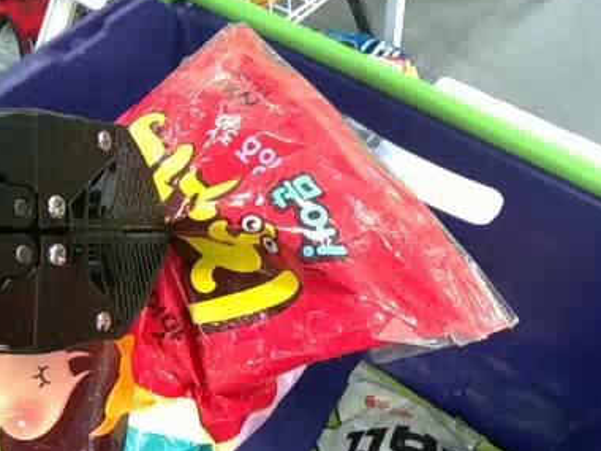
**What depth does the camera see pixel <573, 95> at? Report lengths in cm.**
about 151.3cm

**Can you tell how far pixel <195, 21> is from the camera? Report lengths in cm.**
about 37.9cm

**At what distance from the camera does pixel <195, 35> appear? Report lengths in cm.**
about 38.4cm

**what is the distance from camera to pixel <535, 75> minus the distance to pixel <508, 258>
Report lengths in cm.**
about 121.8cm

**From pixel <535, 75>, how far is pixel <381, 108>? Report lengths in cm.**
about 138.9cm

